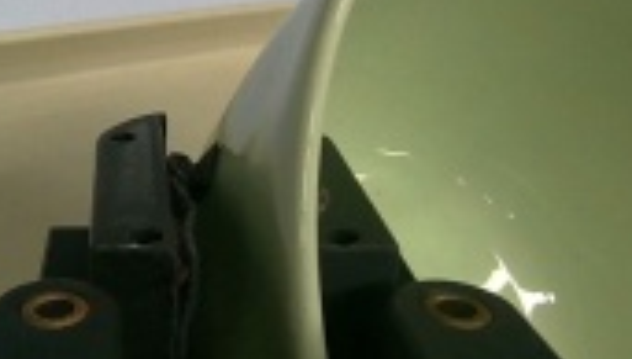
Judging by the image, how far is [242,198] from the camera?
87 mm

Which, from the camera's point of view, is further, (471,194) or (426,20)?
(471,194)

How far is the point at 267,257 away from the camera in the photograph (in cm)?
8.0

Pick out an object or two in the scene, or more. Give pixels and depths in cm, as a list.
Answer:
- green bowl (548, 175): 19.3 cm

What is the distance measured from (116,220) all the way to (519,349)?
40 mm

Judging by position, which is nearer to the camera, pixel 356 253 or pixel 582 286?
pixel 356 253

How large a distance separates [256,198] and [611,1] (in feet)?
0.360

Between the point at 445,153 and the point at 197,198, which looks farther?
the point at 445,153

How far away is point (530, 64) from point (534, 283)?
0.165 feet

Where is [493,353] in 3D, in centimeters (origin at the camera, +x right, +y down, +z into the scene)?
(1.4, 1.4, 7.2)

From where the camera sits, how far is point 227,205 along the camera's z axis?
90mm

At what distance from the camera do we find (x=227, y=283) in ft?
0.288

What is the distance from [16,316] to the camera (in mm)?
68

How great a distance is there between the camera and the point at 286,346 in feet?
0.248

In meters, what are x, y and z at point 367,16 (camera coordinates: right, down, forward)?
(0.009, -0.030, 0.154)

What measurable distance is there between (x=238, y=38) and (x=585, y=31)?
0.098m

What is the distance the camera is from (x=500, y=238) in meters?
0.196

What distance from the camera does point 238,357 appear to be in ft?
0.277
